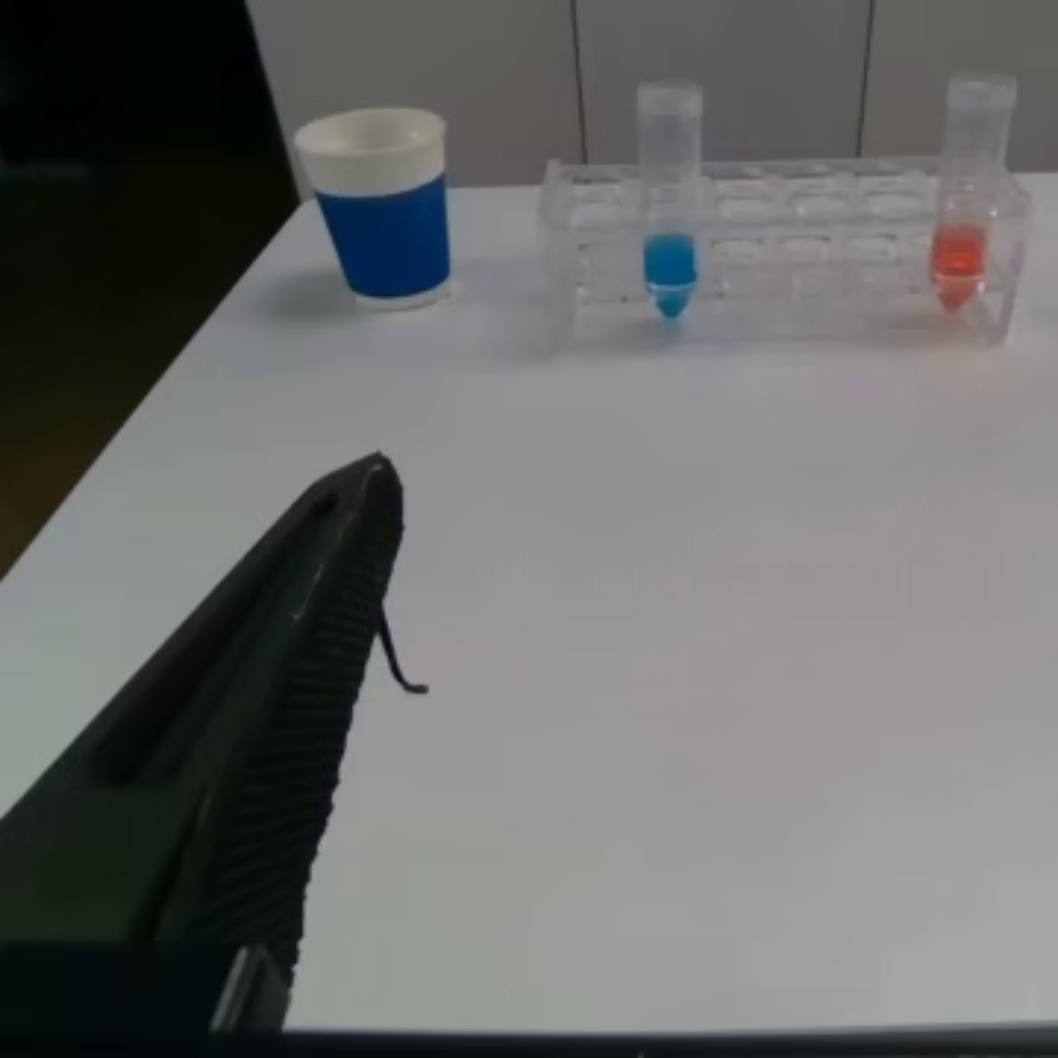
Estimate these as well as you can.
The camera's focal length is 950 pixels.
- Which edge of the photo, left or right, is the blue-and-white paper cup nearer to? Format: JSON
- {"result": "left"}
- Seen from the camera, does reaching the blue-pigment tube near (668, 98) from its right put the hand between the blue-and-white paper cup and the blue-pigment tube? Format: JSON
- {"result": "no"}
